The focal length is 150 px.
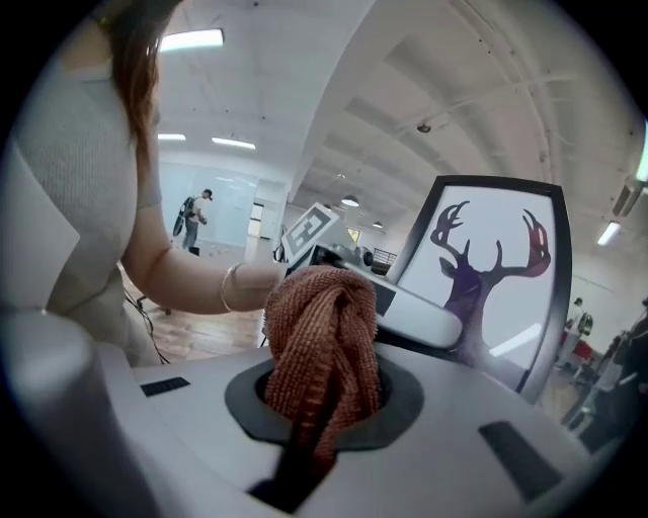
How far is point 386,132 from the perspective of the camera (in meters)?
2.905

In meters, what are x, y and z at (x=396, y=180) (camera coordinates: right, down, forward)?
(2.539, -3.058, 5.079)

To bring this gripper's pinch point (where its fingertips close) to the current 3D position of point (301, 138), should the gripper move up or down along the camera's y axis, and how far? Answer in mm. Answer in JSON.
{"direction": "up", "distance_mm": 3691}

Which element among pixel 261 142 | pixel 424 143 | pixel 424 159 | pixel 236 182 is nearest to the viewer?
pixel 424 143

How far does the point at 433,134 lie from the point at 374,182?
352.7 centimetres

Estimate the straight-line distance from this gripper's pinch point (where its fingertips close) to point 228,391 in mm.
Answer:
85

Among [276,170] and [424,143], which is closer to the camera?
[424,143]

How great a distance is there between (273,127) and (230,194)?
9.381 ft

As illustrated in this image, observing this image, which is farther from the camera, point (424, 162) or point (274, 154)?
point (274, 154)

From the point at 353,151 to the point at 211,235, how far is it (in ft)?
19.352

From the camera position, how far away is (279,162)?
493.0 centimetres

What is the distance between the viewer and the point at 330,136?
12.019 ft

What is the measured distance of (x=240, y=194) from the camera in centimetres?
492.9

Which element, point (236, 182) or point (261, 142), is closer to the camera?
point (261, 142)

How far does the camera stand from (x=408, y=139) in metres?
2.890

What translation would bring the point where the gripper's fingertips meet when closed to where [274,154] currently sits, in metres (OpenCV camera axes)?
(-1.899, -3.872, 4.496)

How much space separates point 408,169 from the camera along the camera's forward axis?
13.561 feet

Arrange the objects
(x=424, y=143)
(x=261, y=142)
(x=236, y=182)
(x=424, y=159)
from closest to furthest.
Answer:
1. (x=424, y=143)
2. (x=424, y=159)
3. (x=261, y=142)
4. (x=236, y=182)

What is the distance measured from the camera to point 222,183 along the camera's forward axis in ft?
15.223

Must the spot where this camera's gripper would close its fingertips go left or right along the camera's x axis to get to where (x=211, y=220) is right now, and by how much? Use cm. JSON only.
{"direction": "left", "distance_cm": 445.5}

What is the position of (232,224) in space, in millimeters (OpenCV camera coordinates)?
(-3621, -1423, 5115)

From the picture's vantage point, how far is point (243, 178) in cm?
482.4

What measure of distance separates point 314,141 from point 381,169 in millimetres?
3928

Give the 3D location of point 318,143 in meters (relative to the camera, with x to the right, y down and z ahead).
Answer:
(-0.136, -1.578, 1.729)

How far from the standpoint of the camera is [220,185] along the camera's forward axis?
182.67 inches

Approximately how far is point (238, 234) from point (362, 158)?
5183mm

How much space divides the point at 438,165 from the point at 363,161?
2350 millimetres
